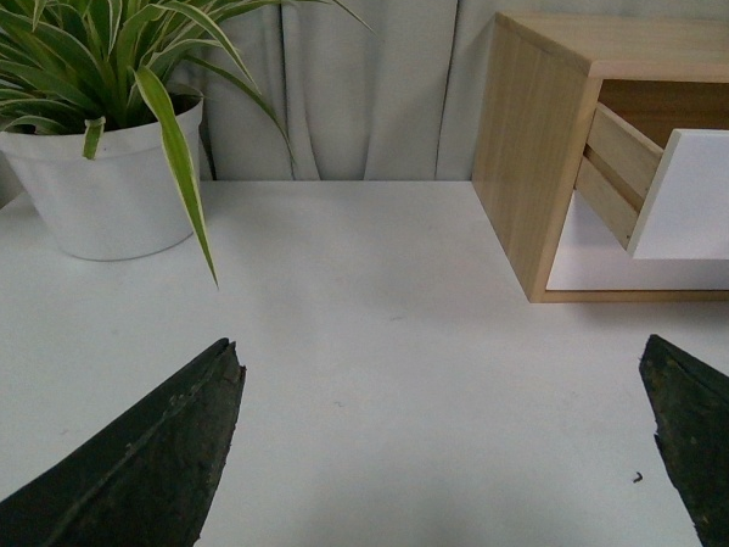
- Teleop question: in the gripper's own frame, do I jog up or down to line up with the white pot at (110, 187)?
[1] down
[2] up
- [1]
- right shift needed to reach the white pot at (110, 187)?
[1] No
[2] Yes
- [1]
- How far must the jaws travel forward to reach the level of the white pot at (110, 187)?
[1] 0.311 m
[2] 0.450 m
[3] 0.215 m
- [1]
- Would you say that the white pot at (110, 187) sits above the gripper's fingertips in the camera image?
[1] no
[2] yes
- [2]
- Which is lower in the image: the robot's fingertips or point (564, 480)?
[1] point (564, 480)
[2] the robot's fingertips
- [1]
